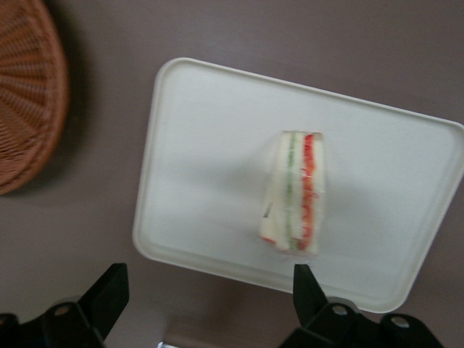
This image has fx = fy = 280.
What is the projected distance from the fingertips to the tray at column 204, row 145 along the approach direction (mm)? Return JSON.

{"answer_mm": 204}

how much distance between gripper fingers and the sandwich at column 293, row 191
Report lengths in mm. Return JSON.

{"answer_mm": 163}

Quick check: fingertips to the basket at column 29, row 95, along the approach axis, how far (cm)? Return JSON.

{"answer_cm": 20.1}

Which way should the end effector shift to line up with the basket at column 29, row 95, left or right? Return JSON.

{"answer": "left"}

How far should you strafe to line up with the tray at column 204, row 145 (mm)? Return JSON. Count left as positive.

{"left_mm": 24}

